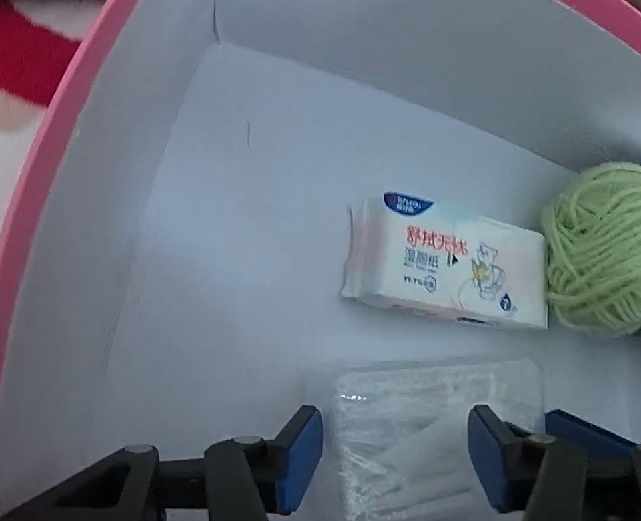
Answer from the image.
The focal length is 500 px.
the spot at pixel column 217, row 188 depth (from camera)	190mm.
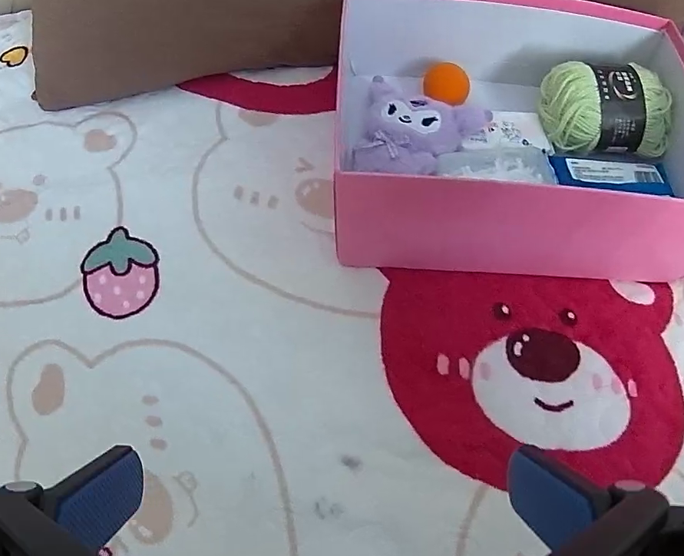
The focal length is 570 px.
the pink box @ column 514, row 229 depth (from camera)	351mm.
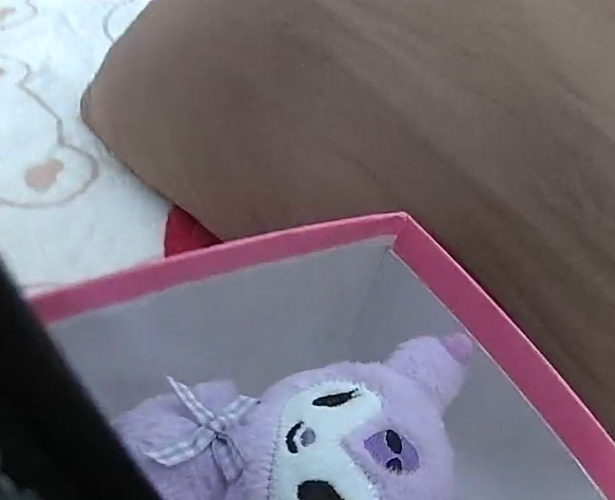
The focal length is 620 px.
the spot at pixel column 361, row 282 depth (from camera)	256mm.
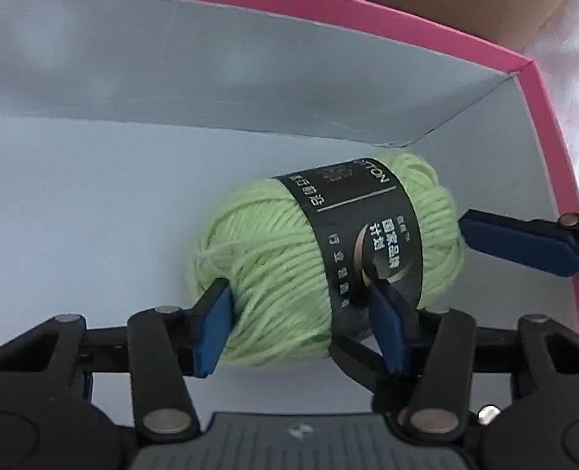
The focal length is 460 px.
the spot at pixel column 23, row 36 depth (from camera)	129mm.
